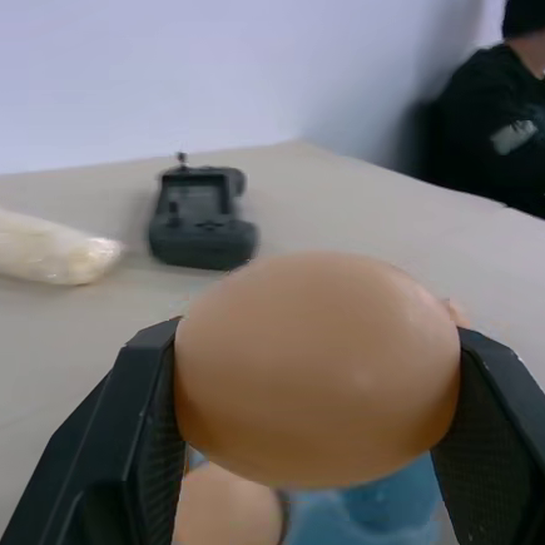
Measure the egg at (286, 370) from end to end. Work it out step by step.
True size ≈ 4.6 cm
Edges: (176, 370), (459, 370)
Size in the image = 459 − 176 = 283 px
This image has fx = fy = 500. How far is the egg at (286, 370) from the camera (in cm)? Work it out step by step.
Depth = focal length × true size ÷ size in the image = 500 × 4.6 ÷ 283 = 8.1 cm
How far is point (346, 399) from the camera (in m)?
0.074
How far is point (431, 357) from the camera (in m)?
0.079
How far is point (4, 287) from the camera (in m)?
0.366
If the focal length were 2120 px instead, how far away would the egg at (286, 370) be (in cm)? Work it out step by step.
Depth = focal length × true size ÷ size in the image = 2120 × 4.6 ÷ 283 = 34.5 cm
